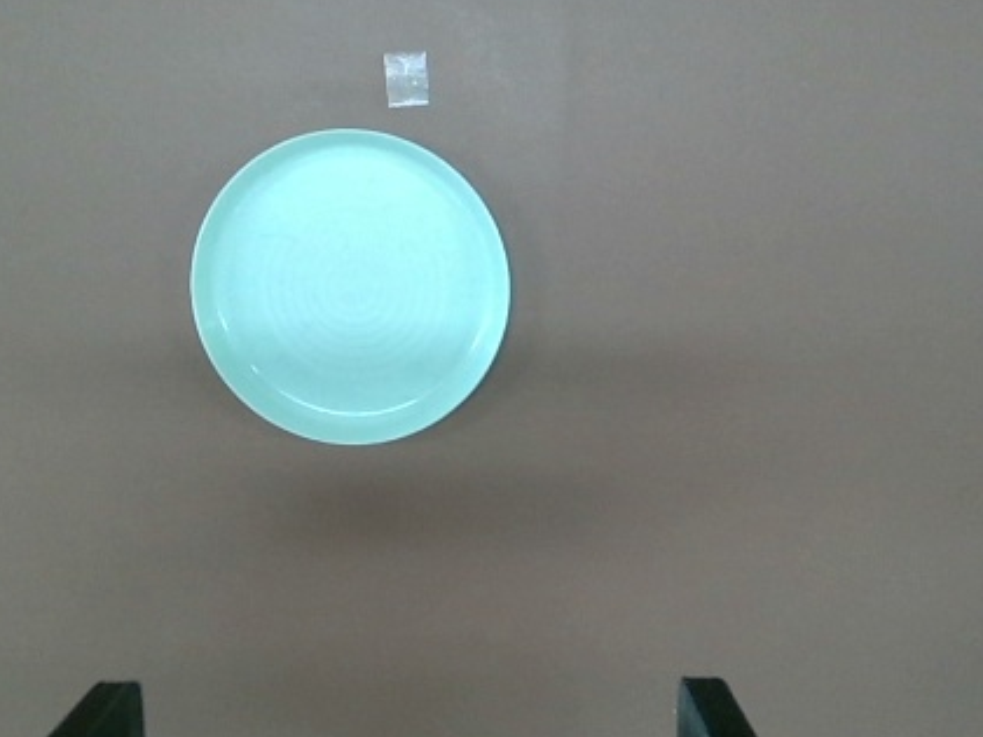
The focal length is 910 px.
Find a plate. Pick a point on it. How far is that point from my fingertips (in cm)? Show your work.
Where the fingertips would meet: pixel (411, 699), depth ≈ 16.4 cm
Plate: pixel (349, 263), depth ≈ 54.0 cm
Ahead = object depth − fingertip depth = 54.0 − 16.4 = 37.6 cm
Right of the fingertips ≈ -6.0 cm
Down from the fingertips ≈ -11.8 cm
Distance = √(ahead² + right² + down²) = √(37.6² + (-6.0)² + (-11.8)²) = 39.9 cm
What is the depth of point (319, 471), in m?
0.566
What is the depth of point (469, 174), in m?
0.532
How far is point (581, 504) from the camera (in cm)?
57.4
